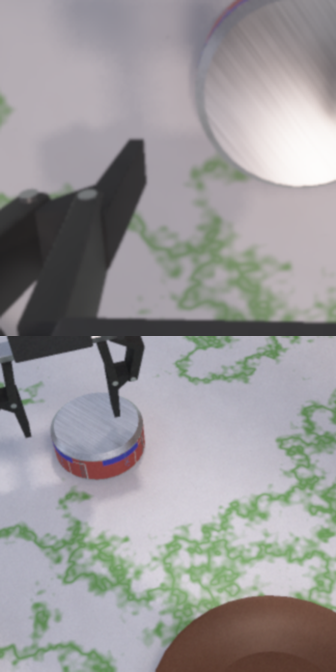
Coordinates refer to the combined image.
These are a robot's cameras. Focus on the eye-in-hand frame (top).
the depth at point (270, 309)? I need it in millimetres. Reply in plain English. Point (270, 309) sits about 266 millimeters away.
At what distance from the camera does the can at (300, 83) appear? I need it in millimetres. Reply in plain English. Depth: 167 millimeters.
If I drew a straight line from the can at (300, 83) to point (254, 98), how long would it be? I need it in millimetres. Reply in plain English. Roughly 19 millimeters in a straight line.
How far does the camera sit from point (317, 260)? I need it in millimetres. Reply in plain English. Close to 246 millimeters.
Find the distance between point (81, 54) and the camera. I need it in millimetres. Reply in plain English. About 212 millimeters.
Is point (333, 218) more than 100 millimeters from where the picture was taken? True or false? true
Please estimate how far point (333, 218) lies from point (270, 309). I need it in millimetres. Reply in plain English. Approximately 67 millimeters.
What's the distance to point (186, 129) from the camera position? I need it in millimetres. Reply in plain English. Approximately 222 millimeters.
